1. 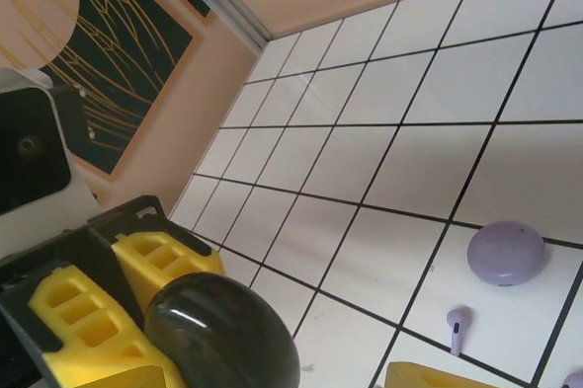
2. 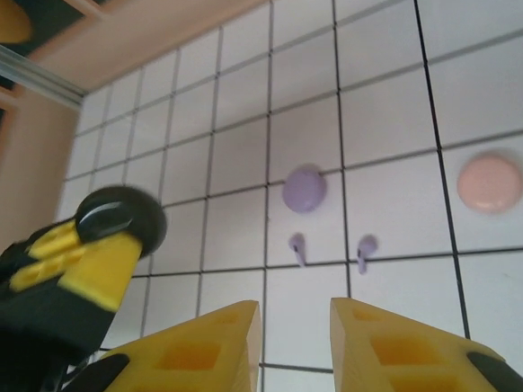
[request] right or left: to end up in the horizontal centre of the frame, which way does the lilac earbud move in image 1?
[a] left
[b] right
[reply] a
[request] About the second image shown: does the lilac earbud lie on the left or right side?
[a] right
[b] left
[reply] a
